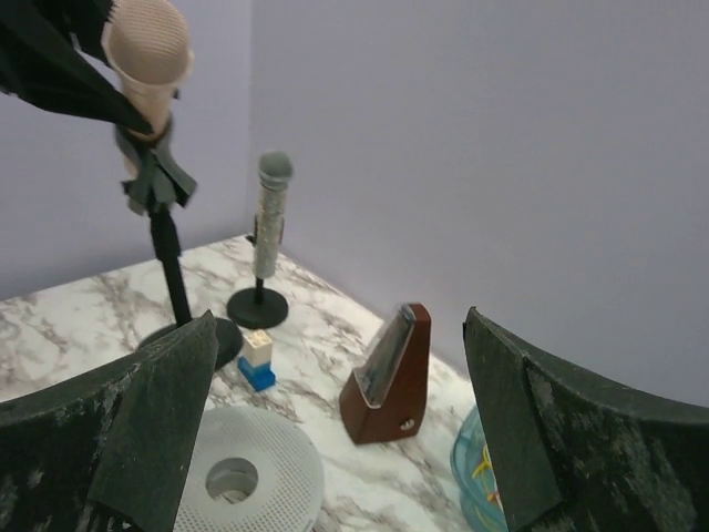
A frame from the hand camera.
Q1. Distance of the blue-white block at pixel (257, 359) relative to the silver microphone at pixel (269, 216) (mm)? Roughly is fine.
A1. 212 millimetres

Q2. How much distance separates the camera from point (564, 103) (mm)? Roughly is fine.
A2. 554 millimetres

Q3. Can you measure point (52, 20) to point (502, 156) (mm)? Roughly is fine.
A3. 534 millimetres

